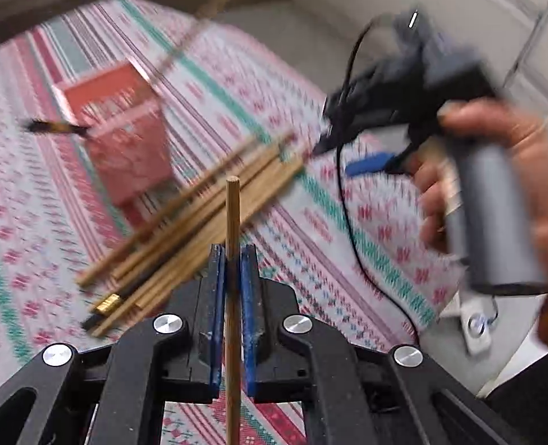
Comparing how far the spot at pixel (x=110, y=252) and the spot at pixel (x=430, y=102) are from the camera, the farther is the spot at pixel (x=110, y=252).
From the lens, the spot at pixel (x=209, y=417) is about 0.239 m away.
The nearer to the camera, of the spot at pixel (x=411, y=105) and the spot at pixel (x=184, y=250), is the spot at pixel (x=411, y=105).
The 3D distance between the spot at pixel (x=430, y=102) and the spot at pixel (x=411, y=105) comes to 0.015 m.
